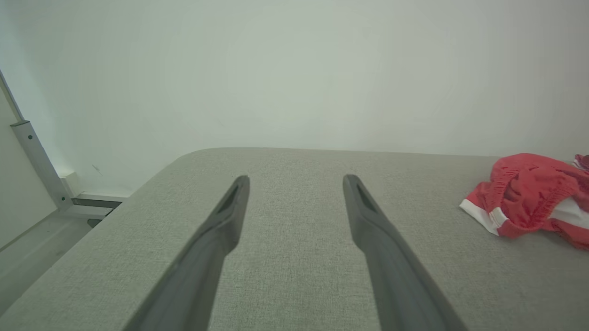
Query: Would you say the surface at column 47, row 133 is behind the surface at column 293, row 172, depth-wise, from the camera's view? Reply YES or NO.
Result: YES
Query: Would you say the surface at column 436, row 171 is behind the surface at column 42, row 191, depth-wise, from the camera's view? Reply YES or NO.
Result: NO
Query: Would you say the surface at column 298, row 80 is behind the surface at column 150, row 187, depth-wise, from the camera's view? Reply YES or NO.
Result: YES
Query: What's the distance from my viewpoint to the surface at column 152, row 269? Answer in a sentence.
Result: From the look of it, the surface at column 152, row 269 is 23.5 cm from the camera.
